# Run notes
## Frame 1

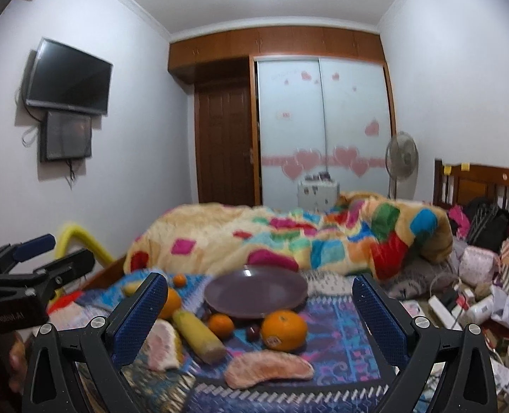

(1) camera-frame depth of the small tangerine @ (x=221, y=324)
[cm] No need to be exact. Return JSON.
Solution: {"value_cm": 28}
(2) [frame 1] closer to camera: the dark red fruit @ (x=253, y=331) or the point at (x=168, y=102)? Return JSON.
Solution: {"value": "dark red fruit @ (x=253, y=331)"}
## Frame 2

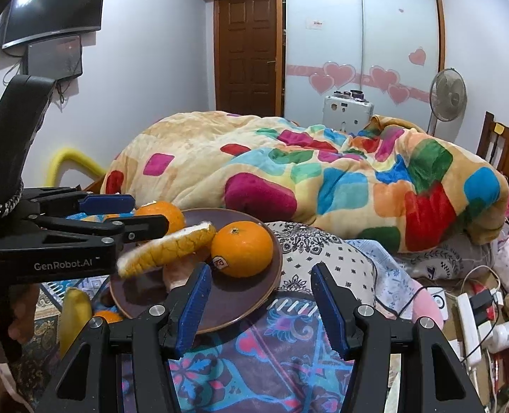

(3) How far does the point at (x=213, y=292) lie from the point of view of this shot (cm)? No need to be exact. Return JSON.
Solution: {"value_cm": 20}
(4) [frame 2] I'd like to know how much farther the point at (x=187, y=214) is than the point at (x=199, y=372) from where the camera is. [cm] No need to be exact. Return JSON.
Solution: {"value_cm": 17}
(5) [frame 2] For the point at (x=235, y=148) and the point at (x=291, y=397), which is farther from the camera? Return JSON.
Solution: {"value": "point at (x=235, y=148)"}
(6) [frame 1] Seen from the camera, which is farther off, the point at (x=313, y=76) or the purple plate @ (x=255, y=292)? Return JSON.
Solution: {"value": "point at (x=313, y=76)"}
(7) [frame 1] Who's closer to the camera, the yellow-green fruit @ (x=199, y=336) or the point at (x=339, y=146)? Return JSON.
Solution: {"value": "yellow-green fruit @ (x=199, y=336)"}
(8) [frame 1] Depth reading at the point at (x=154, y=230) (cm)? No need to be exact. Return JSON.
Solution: {"value_cm": 88}
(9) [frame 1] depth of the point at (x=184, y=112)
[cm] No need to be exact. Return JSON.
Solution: {"value_cm": 273}
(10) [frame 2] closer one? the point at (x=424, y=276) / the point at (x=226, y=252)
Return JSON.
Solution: {"value": "point at (x=226, y=252)"}
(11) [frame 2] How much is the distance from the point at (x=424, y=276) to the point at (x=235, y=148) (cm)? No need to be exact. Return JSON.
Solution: {"value_cm": 63}
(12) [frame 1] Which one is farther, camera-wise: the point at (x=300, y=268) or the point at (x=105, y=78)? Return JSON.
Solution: {"value": "point at (x=105, y=78)"}
